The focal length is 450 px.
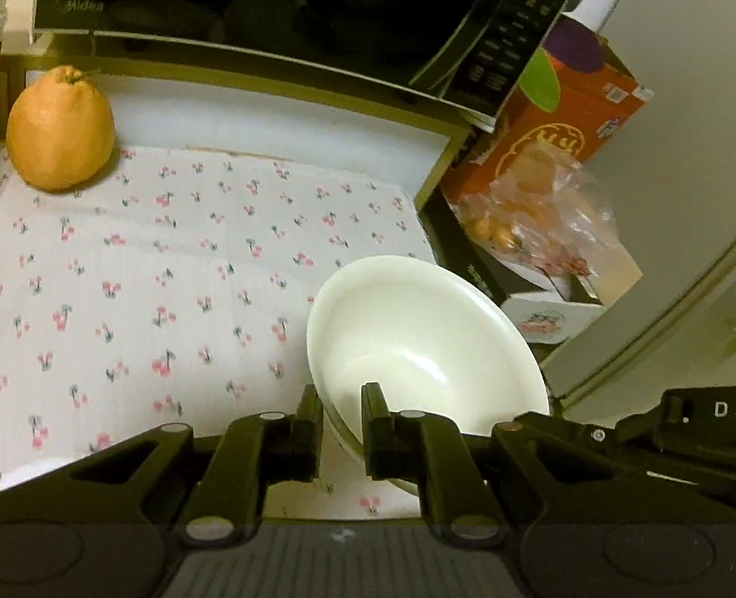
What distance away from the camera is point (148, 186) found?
336 millimetres

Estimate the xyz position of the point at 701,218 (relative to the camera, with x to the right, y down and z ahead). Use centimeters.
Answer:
(52.1, -12.1, 54.4)

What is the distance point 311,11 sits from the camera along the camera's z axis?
0.289 metres

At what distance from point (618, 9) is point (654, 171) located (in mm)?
333

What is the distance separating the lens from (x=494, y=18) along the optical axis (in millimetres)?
330

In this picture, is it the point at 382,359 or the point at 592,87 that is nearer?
the point at 382,359

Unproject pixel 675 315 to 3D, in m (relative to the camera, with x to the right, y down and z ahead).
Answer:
(0.499, 0.030, 0.600)

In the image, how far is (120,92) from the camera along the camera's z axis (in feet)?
1.084

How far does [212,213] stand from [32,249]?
15.1cm

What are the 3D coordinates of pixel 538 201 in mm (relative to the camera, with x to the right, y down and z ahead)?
(247, -138, 602)

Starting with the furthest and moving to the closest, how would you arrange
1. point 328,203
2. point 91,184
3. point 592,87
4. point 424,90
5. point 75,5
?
point 592,87 → point 328,203 → point 424,90 → point 91,184 → point 75,5

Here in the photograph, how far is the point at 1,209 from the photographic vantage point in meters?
0.249

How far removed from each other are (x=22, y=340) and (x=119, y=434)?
0.087 m

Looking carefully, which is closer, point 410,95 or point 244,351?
point 244,351

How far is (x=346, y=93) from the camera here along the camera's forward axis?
1.360 ft

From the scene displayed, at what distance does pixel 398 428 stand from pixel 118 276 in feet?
0.809

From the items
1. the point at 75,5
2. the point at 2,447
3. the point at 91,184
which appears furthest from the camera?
the point at 91,184

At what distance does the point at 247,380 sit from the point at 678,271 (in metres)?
0.664

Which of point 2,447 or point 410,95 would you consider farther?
point 410,95

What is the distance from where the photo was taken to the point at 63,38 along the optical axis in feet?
0.962

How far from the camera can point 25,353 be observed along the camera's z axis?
0.680 ft

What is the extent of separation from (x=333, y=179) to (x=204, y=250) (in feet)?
0.587

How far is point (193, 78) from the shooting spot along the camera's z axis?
0.350 m
